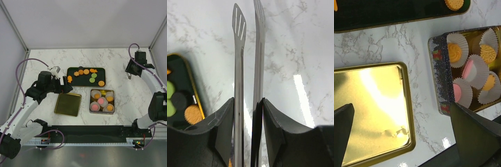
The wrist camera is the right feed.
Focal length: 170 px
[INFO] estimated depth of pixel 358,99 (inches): 11.2
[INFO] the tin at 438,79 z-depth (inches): 13.8
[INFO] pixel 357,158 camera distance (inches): 11.4
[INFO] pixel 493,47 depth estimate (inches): 16.5
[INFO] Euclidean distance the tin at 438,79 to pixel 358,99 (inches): 6.4
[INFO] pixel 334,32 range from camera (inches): 9.8
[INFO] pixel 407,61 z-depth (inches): 13.1
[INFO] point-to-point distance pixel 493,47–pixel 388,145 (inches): 12.9
